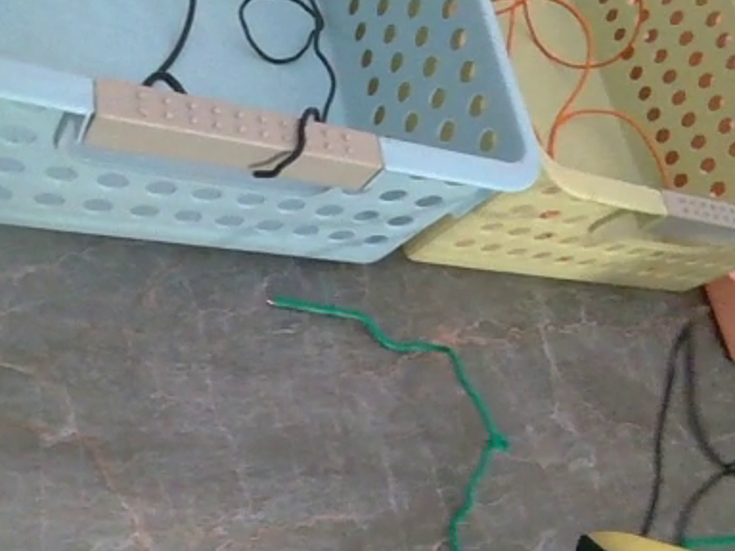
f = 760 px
Q1. Compute the norm of the vector from point (52,238) to point (569,125).
Options: 30.1 centimetres | 15.6 centimetres | 58.1 centimetres
A1. 30.1 centimetres

Q2. Which has the larger depth value, point (286,396) or point (647,335)?
Options: point (286,396) | point (647,335)
A2. point (647,335)

Q3. Guess how far point (52,238) is from the lens.
Options: 9.6 centimetres | 14.9 centimetres | 23.2 centimetres
A3. 23.2 centimetres

Q4. Distance from point (353,22) to point (655,148)?
Options: 10.1 centimetres | 20.8 centimetres
A4. 20.8 centimetres

Q5. How far off is point (73,10) from whoever took this picture?
Options: 80.1 centimetres | 46.8 centimetres | 27.3 centimetres | 16.0 centimetres
A5. 27.3 centimetres

Q6. quick q: point (353,22) farther from cam than point (569,125)?
Options: Yes | No
A6. No

Q7. Range to point (655,148)?
Options: 23.1 centimetres | 45.1 centimetres
A7. 45.1 centimetres

